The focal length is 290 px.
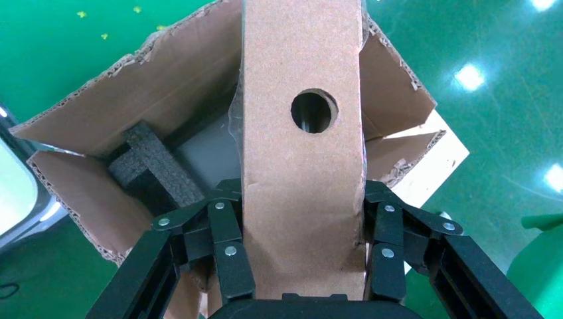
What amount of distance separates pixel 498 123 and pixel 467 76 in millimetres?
129

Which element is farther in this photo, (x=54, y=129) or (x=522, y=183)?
(x=522, y=183)

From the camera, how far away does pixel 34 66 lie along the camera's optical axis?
50.2 centimetres

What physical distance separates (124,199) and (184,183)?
0.094 metres

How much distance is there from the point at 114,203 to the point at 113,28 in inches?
13.16

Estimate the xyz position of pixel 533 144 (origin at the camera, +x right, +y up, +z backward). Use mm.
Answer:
(587, 43, -673)

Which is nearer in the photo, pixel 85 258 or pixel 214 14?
pixel 214 14

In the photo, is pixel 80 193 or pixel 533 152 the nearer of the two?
pixel 80 193

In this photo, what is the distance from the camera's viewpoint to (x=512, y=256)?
0.657m

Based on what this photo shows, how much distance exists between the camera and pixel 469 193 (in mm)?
642

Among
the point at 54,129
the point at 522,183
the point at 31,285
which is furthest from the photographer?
the point at 522,183

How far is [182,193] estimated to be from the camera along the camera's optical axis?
46.1 cm

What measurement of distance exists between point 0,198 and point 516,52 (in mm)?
1080

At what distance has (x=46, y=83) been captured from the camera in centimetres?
50.4

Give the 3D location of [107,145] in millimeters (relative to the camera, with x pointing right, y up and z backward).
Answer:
(-269, 27, -442)

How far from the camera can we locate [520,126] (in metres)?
0.668

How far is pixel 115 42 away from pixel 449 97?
0.691m

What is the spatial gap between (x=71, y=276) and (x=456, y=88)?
2.828 feet

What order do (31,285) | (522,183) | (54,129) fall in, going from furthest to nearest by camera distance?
(522,183) > (31,285) > (54,129)

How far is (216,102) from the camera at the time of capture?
0.593 metres

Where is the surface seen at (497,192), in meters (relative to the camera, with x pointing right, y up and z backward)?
(0.489, -0.067, -0.654)

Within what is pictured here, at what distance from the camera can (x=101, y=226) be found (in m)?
0.341

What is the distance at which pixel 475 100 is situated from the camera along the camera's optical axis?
64.9 cm
